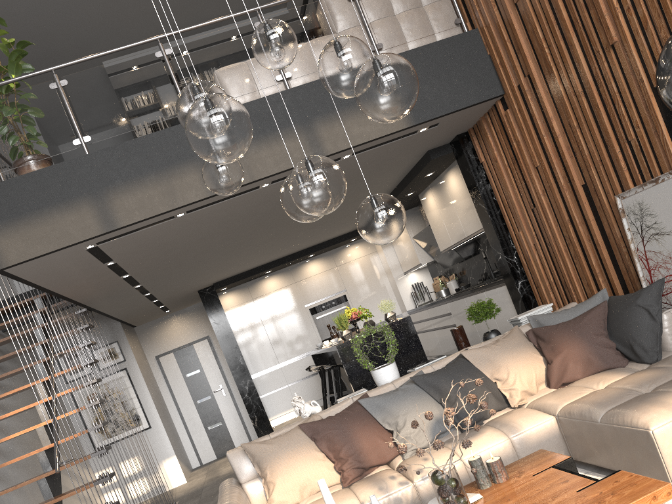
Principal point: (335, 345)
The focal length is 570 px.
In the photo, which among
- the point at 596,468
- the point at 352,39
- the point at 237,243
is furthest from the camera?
the point at 237,243

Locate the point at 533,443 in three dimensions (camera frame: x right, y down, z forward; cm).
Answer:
(118, 59, 344)

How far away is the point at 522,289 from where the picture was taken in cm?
573

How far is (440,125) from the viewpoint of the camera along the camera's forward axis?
511 centimetres

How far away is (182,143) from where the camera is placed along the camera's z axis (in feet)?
14.6

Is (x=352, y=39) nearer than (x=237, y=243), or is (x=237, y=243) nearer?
(x=352, y=39)

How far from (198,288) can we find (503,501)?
22.4ft

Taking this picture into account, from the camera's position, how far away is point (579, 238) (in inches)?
187

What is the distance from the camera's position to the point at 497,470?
2717mm

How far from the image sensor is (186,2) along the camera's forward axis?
24.3 feet

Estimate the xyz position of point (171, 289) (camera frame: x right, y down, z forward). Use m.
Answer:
(-2.21, -0.76, 7.72)

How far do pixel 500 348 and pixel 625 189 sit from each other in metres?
1.43

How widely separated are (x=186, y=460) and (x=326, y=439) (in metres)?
6.49

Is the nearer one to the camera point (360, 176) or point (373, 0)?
point (373, 0)

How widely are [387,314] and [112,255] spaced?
2934 mm

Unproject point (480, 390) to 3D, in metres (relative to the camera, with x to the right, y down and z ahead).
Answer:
(0.98, 0.31, 3.89)

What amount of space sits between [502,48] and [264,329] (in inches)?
220

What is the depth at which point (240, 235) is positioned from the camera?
20.5 ft

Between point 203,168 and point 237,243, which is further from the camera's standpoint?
point 237,243

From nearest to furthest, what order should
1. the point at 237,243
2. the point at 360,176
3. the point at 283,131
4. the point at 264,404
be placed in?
1. the point at 283,131
2. the point at 360,176
3. the point at 237,243
4. the point at 264,404

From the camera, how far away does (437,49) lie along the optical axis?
483cm

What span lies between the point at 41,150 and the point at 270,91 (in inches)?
71.9

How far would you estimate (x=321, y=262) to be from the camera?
30.9ft
